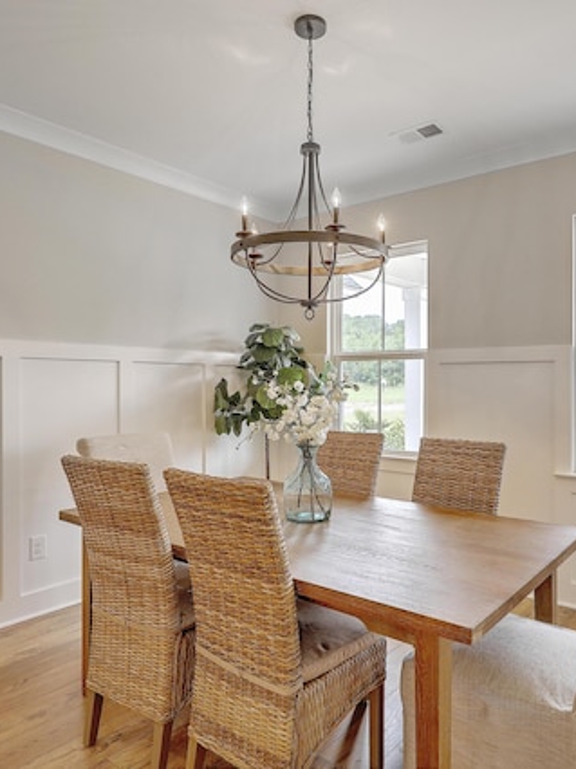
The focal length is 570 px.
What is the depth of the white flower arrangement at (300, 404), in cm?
211.3
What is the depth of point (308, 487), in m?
2.195
